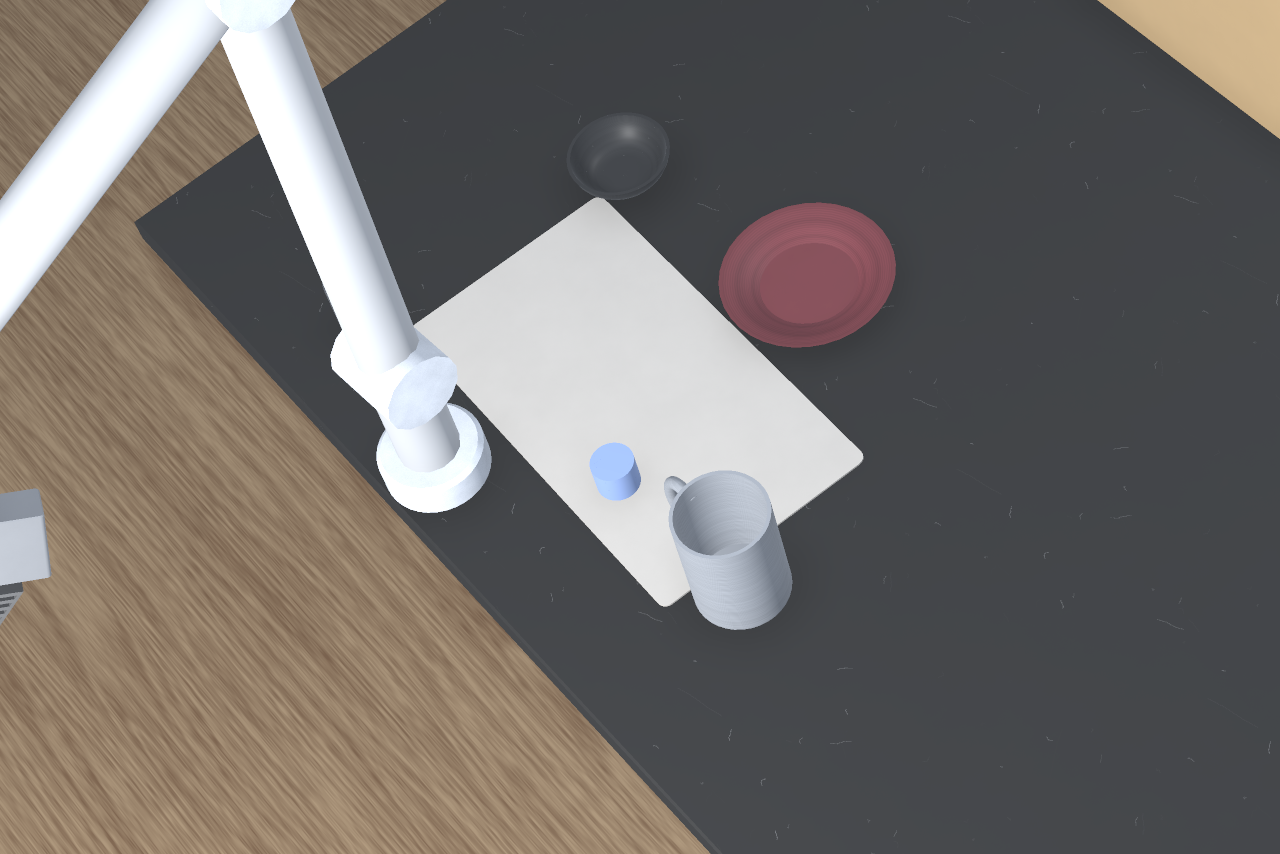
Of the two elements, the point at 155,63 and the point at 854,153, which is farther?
the point at 854,153

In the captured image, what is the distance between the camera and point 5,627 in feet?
10.919

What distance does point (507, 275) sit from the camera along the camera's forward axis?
262.6 centimetres

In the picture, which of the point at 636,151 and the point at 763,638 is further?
the point at 636,151

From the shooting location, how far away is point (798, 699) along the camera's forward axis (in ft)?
7.711

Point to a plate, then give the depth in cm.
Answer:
(807, 275), 256.1 cm

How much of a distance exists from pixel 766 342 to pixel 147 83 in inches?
26.13

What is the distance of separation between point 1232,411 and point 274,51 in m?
0.817

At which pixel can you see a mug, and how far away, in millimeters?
(724, 528), 2409 millimeters

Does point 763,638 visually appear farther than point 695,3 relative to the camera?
No

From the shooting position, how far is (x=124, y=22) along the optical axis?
3792mm

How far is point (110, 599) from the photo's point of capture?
3.322m

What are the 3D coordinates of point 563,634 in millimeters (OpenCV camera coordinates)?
(-59, 161, 2421)

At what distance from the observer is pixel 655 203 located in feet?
8.664

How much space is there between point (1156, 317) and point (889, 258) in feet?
0.728

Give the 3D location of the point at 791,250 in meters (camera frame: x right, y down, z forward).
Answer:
(0.125, -0.146, 2.579)

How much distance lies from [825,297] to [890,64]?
252 millimetres

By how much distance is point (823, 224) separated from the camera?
2578mm

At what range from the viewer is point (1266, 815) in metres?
2.227
